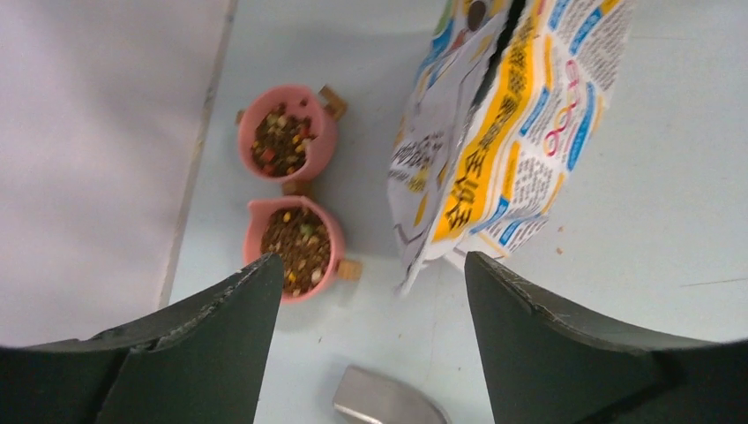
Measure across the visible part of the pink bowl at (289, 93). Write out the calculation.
Physical size: about 13.5 cm
Edge pixels: (257, 98), (314, 177)
Size in the image = sqrt((314 - 257)^2 + (177 - 98)^2) = 97 px
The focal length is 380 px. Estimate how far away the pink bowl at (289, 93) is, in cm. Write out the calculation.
Depth = focal length * physical size / size in the image = 380 * 13.5 / 97 = 52.9 cm
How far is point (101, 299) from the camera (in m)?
0.506
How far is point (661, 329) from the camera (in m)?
0.373
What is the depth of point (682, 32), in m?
0.402
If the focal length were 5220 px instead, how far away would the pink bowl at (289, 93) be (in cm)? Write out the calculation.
Depth = focal length * physical size / size in the image = 5220 * 13.5 / 97 = 726.5 cm
